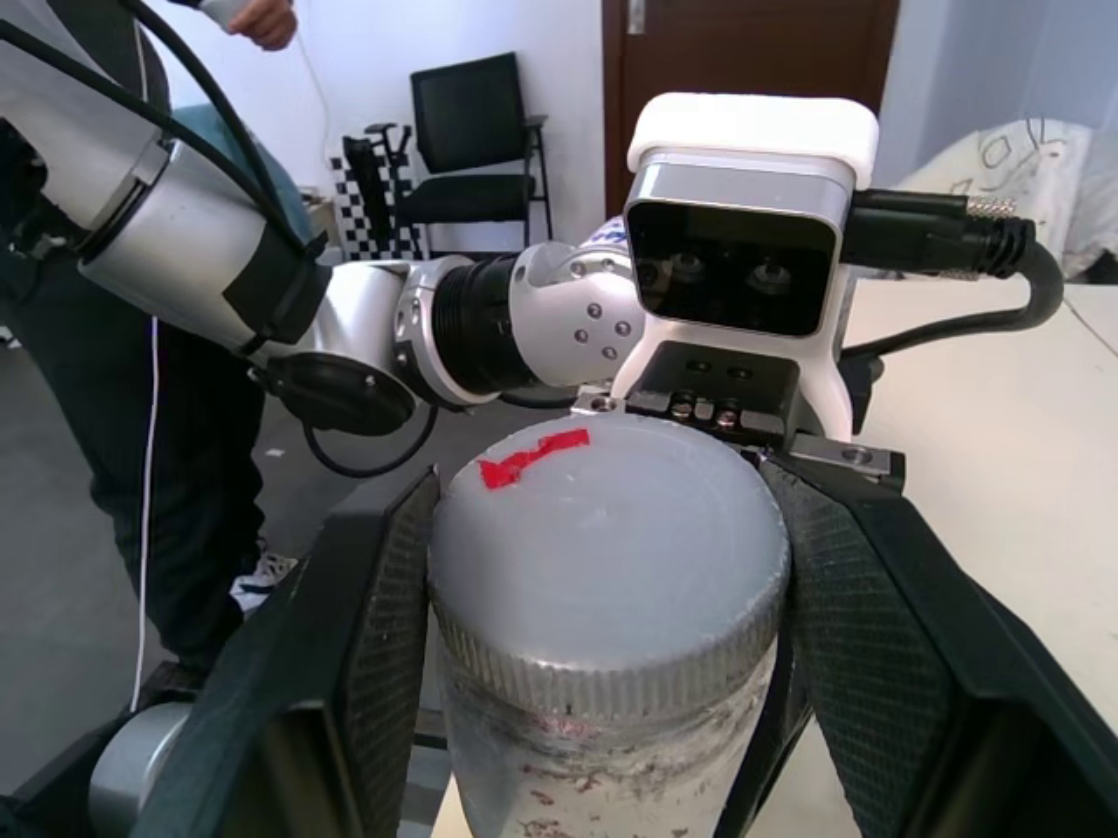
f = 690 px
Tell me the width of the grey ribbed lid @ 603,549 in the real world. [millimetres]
Looks like 45 millimetres.
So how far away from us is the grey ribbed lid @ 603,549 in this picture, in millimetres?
The depth is 88 millimetres.
